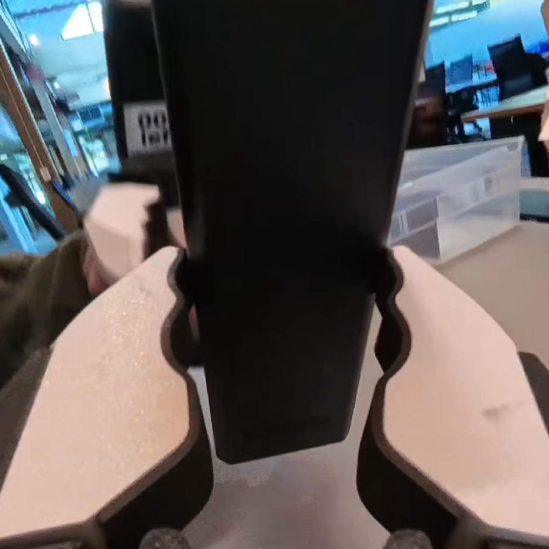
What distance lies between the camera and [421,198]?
1.605ft

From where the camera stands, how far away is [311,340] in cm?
13.0

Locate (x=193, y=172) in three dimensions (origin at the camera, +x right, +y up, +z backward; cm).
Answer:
(-1.6, 2.1, -10.0)

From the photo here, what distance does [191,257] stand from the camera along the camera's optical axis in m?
0.115

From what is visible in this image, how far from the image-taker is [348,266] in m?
0.119

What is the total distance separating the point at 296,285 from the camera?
4.70 inches

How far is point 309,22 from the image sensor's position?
86 mm

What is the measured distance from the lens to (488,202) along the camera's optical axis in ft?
1.768

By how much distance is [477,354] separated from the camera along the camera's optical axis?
0.089 meters

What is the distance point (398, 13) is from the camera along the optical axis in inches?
3.42
